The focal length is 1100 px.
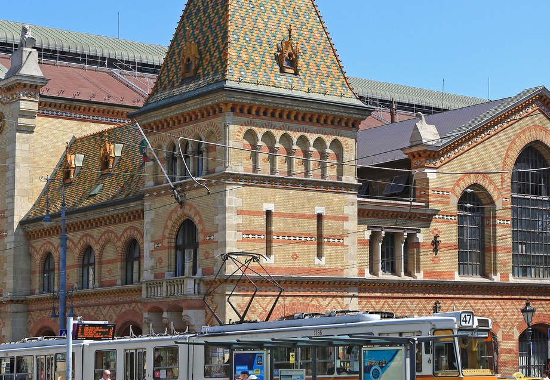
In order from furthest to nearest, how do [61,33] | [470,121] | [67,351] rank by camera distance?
1. [61,33]
2. [470,121]
3. [67,351]

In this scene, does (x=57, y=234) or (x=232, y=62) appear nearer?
(x=232, y=62)

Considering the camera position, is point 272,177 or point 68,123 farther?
point 68,123

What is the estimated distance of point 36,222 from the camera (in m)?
51.2

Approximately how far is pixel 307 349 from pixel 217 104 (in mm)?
13797

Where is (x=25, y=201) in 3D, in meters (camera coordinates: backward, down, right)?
(-52.35, 0.55, -11.93)

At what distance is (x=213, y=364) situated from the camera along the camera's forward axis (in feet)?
106

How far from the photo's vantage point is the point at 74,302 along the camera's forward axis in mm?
48734

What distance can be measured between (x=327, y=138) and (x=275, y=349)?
46.6ft

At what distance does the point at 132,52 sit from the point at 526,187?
28104 mm

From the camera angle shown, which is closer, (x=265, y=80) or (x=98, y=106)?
(x=265, y=80)

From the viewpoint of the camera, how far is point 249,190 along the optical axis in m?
39.5

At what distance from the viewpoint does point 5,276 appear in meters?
52.0

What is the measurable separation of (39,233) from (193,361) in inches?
808

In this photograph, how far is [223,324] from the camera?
121ft

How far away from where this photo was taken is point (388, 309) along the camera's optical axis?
142 ft

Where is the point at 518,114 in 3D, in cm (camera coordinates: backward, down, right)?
(-4905, -332, 1073)

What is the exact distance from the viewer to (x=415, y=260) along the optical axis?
45.3 metres

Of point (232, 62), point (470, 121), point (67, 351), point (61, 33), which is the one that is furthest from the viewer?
point (61, 33)

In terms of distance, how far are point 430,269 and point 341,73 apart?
9.06m

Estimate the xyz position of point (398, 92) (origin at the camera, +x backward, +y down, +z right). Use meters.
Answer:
(-77.11, -6.83, 8.61)

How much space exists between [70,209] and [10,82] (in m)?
7.44

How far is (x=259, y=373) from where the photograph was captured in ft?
100
